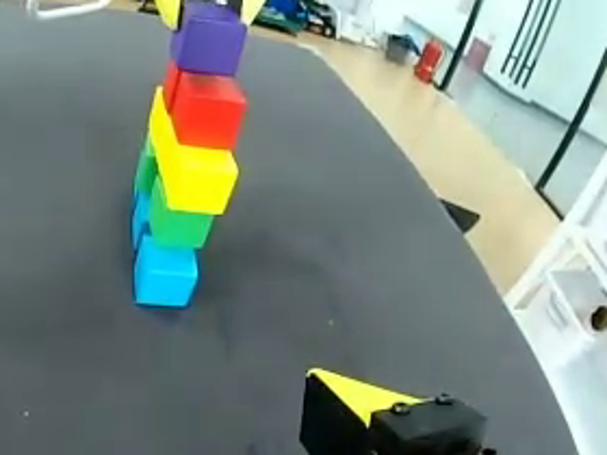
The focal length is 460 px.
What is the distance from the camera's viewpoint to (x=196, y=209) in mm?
235

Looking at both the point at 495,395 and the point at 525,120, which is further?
the point at 525,120

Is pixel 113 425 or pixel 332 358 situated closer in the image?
pixel 113 425

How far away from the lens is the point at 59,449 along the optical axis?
169 mm

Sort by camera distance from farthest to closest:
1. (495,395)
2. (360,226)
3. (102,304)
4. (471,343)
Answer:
(360,226), (471,343), (495,395), (102,304)

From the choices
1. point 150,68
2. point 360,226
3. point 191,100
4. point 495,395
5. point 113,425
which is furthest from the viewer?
point 150,68

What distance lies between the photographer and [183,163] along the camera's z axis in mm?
221

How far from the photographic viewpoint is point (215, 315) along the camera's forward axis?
271 millimetres

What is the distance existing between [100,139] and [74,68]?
0.15 meters

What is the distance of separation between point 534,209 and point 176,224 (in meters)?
3.34

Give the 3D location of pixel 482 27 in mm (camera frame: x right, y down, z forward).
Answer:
(1912, -1879, 4016)

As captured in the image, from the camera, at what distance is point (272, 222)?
0.36 metres

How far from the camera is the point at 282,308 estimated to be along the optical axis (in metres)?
0.30

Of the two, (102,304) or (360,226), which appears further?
(360,226)

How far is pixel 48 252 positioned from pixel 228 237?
129 mm

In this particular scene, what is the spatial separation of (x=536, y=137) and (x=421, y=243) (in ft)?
12.33

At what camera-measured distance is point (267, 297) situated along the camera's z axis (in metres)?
0.30

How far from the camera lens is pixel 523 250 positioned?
2.46m

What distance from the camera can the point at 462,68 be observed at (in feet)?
14.06

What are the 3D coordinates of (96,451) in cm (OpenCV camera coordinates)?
(-8.7, 10.6, 17.7)

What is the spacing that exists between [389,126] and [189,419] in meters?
2.91

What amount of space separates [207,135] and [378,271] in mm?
200

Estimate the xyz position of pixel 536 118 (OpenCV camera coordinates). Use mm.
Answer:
(2106, -883, 3561)
